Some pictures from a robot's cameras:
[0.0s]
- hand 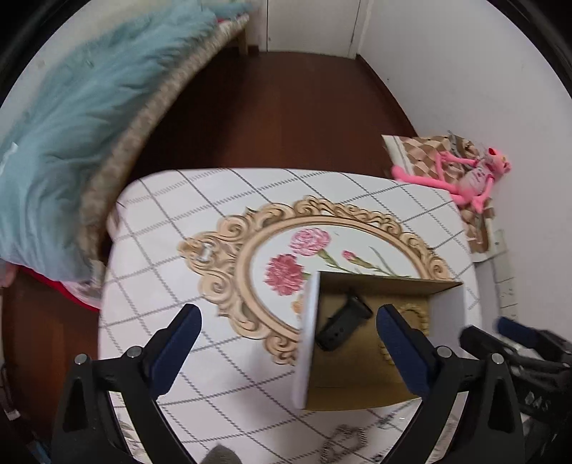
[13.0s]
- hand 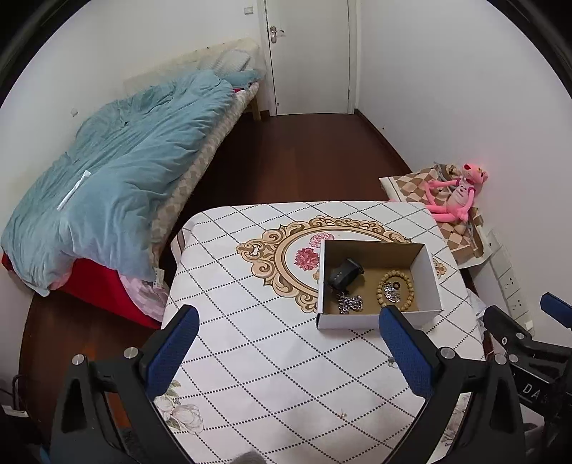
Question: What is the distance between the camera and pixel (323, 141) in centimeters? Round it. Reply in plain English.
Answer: Estimated at 162 cm.

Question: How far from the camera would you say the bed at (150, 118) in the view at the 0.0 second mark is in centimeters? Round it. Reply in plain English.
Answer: I'd say 41 cm.

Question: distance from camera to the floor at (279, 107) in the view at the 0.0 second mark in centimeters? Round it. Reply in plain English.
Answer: Its depth is about 105 cm.

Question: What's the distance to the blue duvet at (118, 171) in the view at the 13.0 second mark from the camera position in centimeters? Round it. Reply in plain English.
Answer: About 38 cm.

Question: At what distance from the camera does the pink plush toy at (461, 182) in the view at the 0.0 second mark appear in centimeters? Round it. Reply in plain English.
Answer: Around 56 cm.

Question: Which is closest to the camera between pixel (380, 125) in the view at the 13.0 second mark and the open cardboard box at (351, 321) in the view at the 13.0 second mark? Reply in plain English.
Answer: The open cardboard box at (351, 321) in the view at the 13.0 second mark sits closer.

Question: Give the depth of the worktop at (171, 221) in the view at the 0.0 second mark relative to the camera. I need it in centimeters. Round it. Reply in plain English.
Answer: Approximately 27 cm.

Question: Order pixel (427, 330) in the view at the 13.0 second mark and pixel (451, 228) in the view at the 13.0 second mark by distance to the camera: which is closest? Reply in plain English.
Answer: Pixel (427, 330) in the view at the 13.0 second mark is nearer.

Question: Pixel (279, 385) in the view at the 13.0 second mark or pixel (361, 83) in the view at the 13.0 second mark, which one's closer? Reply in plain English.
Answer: Going with pixel (279, 385) in the view at the 13.0 second mark.

